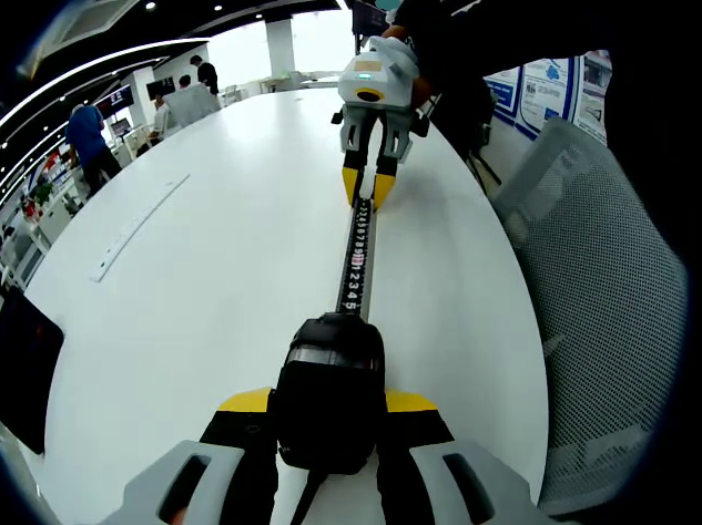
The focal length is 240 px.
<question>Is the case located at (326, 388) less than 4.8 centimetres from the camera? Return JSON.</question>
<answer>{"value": false}</answer>
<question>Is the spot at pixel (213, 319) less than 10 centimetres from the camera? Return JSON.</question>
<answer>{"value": false}</answer>
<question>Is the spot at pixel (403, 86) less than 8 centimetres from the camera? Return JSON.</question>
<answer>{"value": false}</answer>
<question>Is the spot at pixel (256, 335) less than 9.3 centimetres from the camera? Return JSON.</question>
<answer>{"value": false}</answer>
